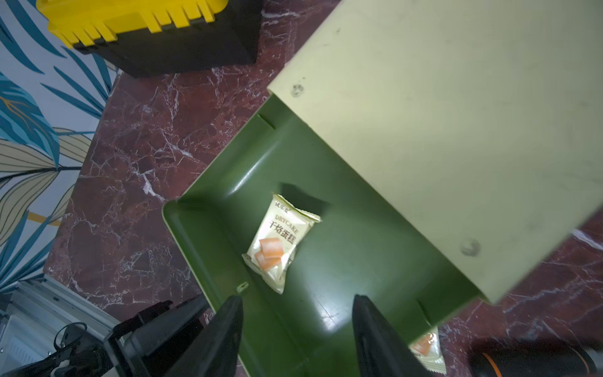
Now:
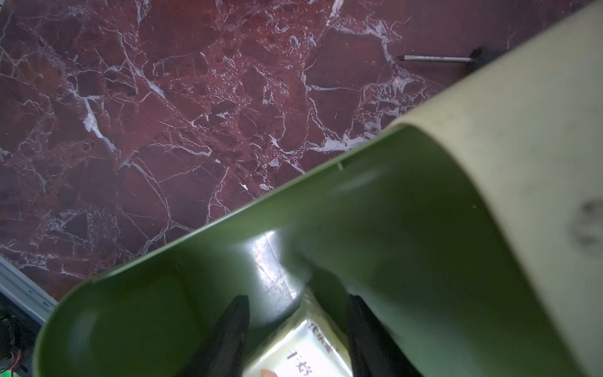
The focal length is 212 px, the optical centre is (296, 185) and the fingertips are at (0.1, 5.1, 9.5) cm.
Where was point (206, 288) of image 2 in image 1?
[227, 218]
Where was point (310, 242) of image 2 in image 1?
[273, 174]
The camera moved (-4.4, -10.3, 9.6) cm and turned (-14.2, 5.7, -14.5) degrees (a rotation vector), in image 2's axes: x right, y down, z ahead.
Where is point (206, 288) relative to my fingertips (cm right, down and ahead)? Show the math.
Match in image 1: (227, 218)
Lens distortion: small
Without the rotation = (227, 218) rotated by (14.2, -5.7, 14.5) degrees = (203, 144)
Parallax in y = 144 - 288 = -144 px
Pixels from centre = 144 - 185 = -41 px
Depth = (focal length * move down - pixels from centre * move ahead) / parallax = (212 * (-10.3) - (-41) * 9.6) / (-144) = (-2183.6 - (-393.6)) / (-144) = -1790 / (-144) = 12.4 cm
Right of the camera ≈ -5.3 cm
Down from the camera ≈ 5.6 cm
Offset = (right, down, depth) - fingertips = (-5.3, 5.6, 12.4) - (0.1, 5.1, 9.5) = (-5.4, 0.5, 2.9) cm
Is that point where the fingertips would close? no
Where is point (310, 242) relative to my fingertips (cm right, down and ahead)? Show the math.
Match in image 1: (273, 174)
Lens distortion: small
Without the rotation = (273, 174) rotated by (14.2, -5.7, 14.5) degrees = (260, 111)
Parallax in y = 111 - 242 = -131 px
Pixels from centre = 111 - 185 = -74 px
Depth = (focal length * move down - pixels from centre * move ahead) / parallax = (212 * (-10.3) - (-74) * 9.6) / (-131) = (-2183.6 - (-710.4)) / (-131) = -1473.2 / (-131) = 11.2 cm
Right of the camera ≈ 0.7 cm
Down from the camera ≈ 2.8 cm
Offset = (right, down, depth) - fingertips = (0.7, 2.8, 11.2) - (0.1, 5.1, 9.5) = (0.6, -2.3, 1.7) cm
Is that point where the fingertips would close? no
